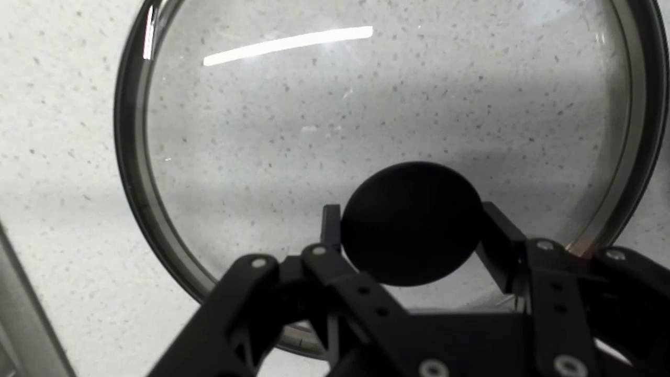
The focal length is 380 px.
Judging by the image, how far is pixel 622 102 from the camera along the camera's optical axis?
212 millimetres

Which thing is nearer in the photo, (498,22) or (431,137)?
(498,22)

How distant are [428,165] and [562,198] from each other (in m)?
0.14

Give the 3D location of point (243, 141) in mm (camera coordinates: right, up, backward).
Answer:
(-55, 24, -218)

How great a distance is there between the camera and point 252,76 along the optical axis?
0.661 feet

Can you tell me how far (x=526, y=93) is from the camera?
209 millimetres

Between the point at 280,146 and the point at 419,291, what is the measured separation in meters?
0.14

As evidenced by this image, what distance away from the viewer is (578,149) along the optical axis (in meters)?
0.22

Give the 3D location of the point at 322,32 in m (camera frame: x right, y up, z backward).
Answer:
(-0.008, 0.076, -0.192)

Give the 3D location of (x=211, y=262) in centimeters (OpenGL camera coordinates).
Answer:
(-8.6, -5.2, -25.7)

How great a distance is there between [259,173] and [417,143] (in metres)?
0.10

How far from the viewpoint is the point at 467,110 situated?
0.21m

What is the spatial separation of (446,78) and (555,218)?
12.1cm

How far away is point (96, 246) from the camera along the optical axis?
250 mm

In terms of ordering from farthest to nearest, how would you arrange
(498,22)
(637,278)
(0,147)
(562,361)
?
(0,147) → (498,22) → (637,278) → (562,361)

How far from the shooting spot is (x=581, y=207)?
243 mm

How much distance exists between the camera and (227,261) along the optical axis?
257 mm

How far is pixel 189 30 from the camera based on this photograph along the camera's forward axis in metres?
0.19

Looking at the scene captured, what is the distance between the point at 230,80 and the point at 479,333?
0.563 ft

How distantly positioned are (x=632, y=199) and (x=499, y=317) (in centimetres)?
16.3

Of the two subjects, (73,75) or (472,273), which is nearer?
(73,75)

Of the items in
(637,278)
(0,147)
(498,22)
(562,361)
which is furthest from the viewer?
(0,147)

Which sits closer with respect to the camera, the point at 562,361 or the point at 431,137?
the point at 562,361
